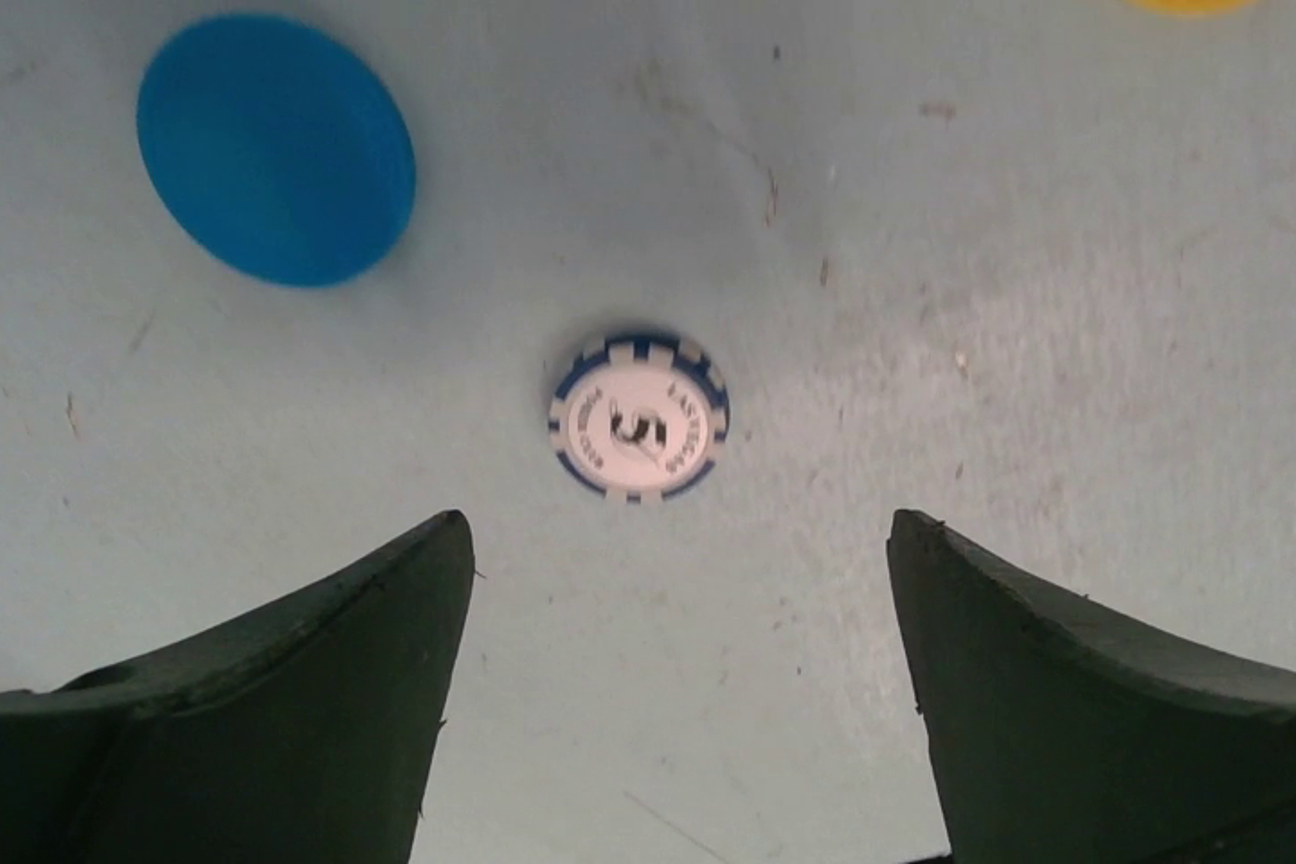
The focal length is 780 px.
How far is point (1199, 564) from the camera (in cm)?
20.4
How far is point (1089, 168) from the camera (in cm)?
15.2
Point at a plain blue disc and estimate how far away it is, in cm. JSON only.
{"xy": [270, 130], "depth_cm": 14.4}
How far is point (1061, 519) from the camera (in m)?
0.196
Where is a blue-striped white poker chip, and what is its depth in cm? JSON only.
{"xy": [641, 400], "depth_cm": 17.3}
